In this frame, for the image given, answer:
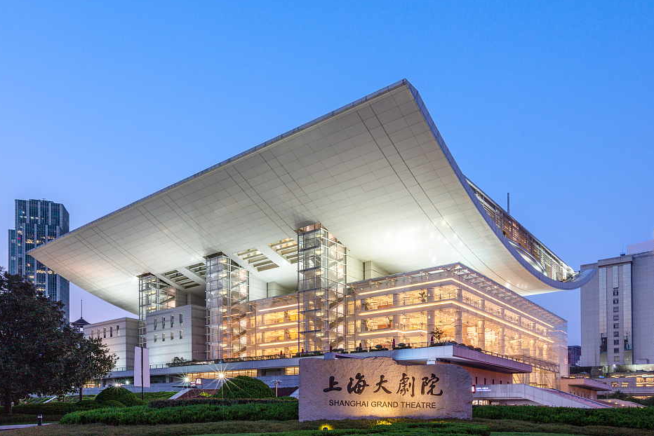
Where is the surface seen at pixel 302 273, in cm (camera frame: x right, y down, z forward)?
(-280, 627, 6273)

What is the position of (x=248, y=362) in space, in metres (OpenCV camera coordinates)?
(-9.16, 16.81, 64.68)

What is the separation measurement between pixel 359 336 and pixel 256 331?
52.1 ft

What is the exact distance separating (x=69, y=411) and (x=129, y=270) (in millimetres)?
42299

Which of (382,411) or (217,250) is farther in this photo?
(217,250)

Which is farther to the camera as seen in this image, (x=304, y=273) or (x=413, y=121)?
(x=304, y=273)

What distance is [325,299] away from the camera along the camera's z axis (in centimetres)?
5971

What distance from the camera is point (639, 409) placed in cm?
1919

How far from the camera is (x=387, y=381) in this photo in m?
18.3

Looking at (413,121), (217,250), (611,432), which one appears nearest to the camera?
(611,432)

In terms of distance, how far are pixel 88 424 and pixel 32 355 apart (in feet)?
37.7

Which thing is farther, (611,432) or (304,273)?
(304,273)

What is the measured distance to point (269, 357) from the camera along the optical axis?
63.5 m

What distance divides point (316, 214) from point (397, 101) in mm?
17324

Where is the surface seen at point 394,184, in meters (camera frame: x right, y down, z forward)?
(5.88, -2.93, 49.25)

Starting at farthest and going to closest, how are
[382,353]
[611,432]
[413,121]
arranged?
[382,353]
[413,121]
[611,432]

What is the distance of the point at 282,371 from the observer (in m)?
63.5

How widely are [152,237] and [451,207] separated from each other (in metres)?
35.4

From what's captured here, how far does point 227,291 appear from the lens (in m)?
68.3

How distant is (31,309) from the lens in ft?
106

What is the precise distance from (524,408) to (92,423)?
1733cm

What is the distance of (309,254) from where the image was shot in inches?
2322

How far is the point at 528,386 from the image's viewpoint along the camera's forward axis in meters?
40.3
